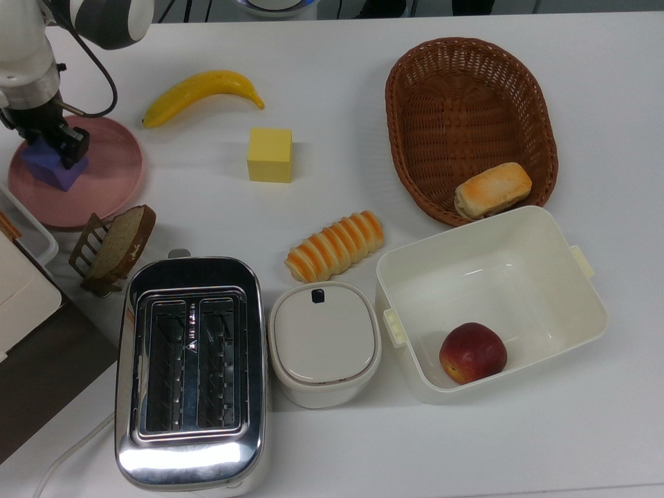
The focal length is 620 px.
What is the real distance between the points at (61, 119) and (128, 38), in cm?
18.2
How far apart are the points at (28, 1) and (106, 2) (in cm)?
7.7
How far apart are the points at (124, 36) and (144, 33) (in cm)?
3.1
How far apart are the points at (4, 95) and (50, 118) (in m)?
0.08
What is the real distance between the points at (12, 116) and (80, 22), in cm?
17.4
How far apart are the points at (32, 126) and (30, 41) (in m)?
0.16
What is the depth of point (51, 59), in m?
0.72
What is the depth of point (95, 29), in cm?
67.7
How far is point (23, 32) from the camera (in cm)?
64.1
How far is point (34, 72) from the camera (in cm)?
69.9
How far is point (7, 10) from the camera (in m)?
0.61
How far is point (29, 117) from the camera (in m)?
0.77
